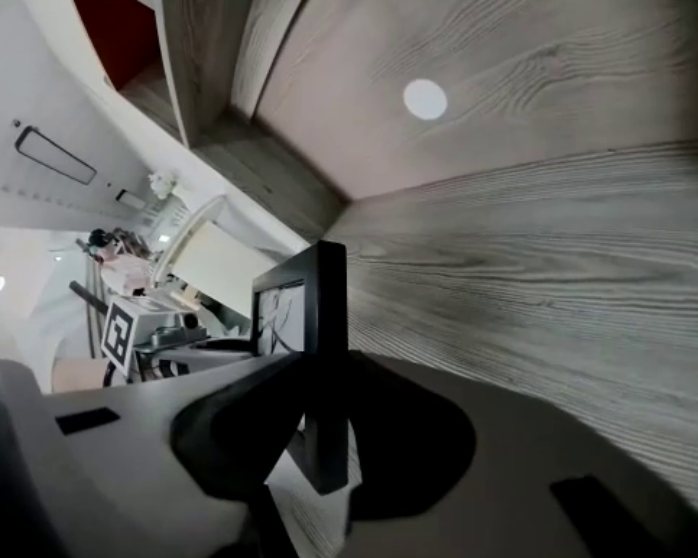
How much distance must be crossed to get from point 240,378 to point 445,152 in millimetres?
293

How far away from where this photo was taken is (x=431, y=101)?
0.18 m

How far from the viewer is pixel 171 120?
0.858 ft

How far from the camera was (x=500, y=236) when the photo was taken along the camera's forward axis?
18.0 centimetres

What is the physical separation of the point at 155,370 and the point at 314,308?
0.594 ft

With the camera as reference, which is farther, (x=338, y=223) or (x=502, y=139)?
(x=338, y=223)

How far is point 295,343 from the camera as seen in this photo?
4.74 inches

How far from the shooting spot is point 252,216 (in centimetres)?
120.4

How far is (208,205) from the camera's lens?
0.78 m

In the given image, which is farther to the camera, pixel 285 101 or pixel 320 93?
pixel 285 101

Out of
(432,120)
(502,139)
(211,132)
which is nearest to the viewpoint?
(502,139)

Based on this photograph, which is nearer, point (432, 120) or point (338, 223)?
point (432, 120)

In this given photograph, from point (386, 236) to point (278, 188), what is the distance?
9.80 inches

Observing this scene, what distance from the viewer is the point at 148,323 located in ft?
0.54

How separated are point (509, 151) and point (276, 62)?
12.15 inches

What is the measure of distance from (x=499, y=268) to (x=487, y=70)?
0.17 metres

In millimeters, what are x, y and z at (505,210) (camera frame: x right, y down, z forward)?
(156, -62, 186)

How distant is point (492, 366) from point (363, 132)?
0.30m

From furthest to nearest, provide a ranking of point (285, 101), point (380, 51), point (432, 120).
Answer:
1. point (285, 101)
2. point (432, 120)
3. point (380, 51)

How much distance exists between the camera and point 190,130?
9.63 inches

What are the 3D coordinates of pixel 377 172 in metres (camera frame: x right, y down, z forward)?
(0.050, -0.173, 0.331)

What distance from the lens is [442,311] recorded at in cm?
19.4

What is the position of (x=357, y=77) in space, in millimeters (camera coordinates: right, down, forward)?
(15, -225, 184)
